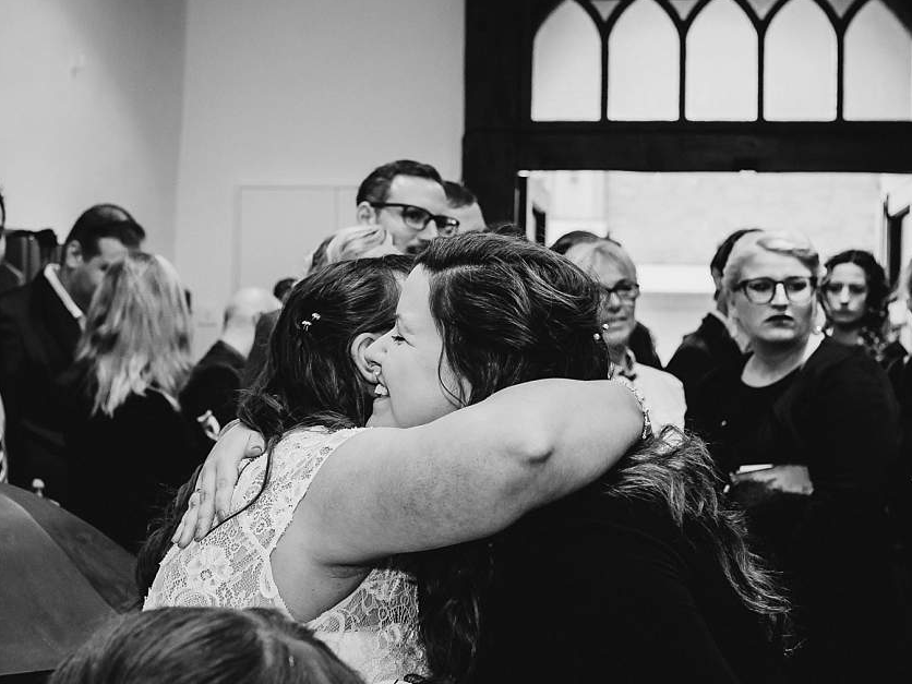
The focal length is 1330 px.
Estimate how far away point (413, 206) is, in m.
3.131
